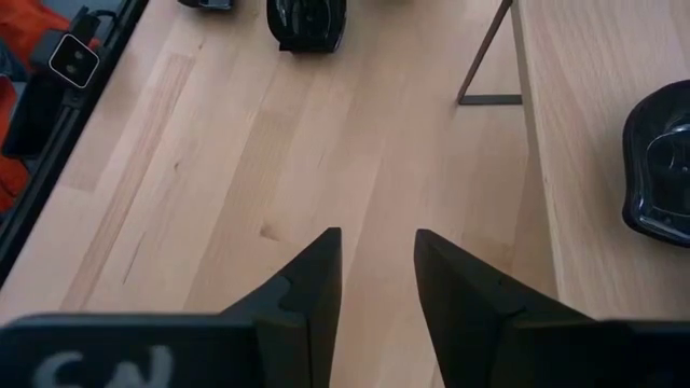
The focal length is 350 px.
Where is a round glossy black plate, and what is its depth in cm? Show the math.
Position in the image: (659, 167)
Opposite edges: (656, 91), (656, 238)
Span in the image = 238 − 91 = 147 px
Actual span ≈ 7.2 cm
Depth = focal length × actual span / span in the image = 350 × 7.2 / 147 = 17.1 cm
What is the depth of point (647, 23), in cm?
21.1
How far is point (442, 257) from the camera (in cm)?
8.3
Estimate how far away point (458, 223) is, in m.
0.334
